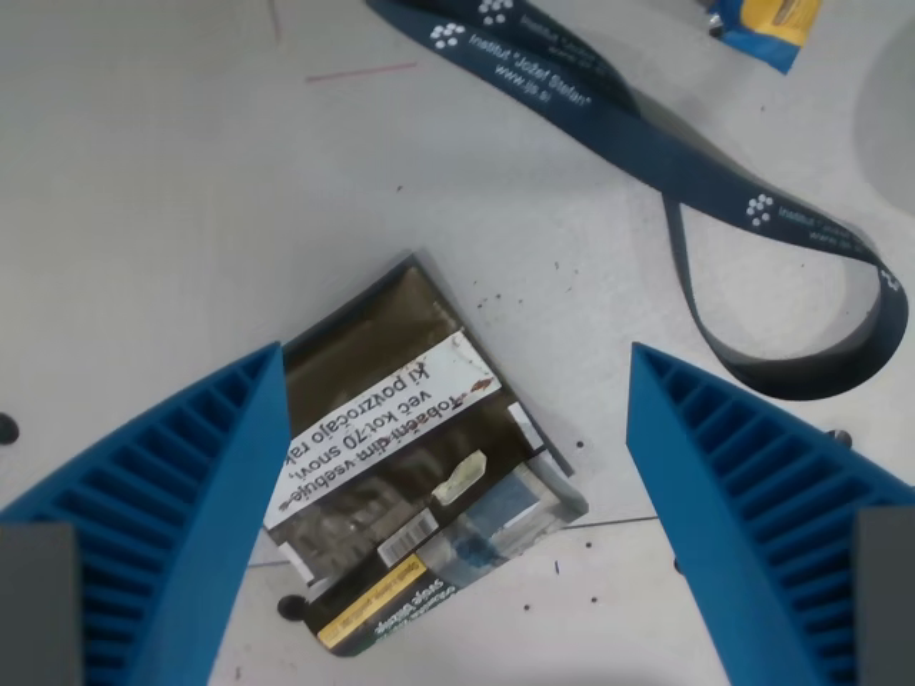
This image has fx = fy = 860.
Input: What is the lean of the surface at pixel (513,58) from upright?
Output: 79 degrees
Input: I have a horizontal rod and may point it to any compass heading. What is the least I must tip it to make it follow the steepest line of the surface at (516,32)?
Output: 11 degrees
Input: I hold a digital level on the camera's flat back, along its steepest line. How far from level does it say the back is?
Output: 24 degrees
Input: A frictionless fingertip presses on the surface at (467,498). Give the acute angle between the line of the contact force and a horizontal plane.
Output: 64 degrees
